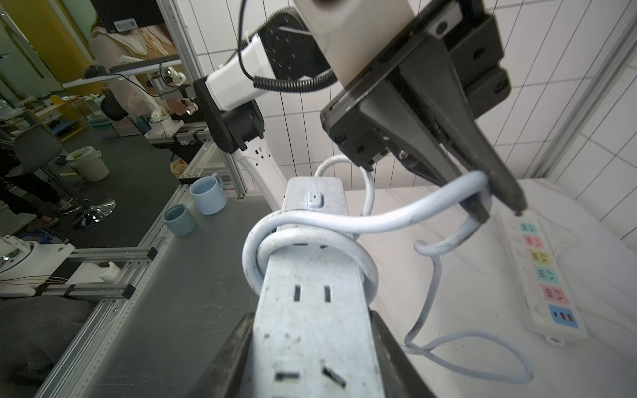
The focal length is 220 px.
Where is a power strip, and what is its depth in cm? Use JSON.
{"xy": [549, 311], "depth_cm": 43.0}
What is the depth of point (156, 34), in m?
1.108
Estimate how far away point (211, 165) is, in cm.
98.8
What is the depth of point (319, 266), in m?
0.104
